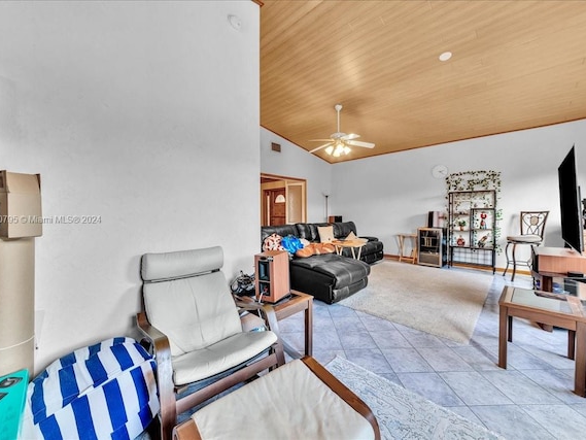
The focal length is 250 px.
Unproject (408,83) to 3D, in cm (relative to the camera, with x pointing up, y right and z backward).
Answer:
(193, 164, -345)

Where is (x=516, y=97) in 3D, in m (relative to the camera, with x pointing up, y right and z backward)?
(1.78, 3.26, -3.49)

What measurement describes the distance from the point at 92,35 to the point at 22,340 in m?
1.83

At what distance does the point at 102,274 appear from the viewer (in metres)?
1.67

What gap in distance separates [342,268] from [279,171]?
3.34 meters

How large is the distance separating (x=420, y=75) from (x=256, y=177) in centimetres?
266

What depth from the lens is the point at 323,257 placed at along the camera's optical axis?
3.89 metres

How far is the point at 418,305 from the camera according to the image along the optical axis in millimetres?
3146

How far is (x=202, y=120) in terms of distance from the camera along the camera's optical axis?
2.13m

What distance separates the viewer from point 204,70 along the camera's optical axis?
7.04ft

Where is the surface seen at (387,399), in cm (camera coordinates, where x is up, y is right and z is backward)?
(-117, 62, -159)

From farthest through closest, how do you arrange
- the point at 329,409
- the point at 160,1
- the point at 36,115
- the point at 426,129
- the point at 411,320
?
the point at 426,129
the point at 411,320
the point at 160,1
the point at 36,115
the point at 329,409

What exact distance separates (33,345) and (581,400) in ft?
10.6

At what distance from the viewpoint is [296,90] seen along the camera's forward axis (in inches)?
154

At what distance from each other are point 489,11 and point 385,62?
105cm

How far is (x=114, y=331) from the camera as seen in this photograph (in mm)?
1715

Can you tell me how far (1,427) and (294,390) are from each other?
1.08 m

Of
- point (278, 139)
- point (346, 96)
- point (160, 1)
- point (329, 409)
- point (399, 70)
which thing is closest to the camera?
point (329, 409)

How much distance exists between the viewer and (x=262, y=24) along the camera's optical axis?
280 centimetres

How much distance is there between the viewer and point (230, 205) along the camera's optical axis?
2331 millimetres

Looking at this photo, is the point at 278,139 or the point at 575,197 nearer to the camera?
the point at 575,197

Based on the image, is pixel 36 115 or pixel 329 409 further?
pixel 36 115

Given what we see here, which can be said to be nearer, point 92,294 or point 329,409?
point 329,409
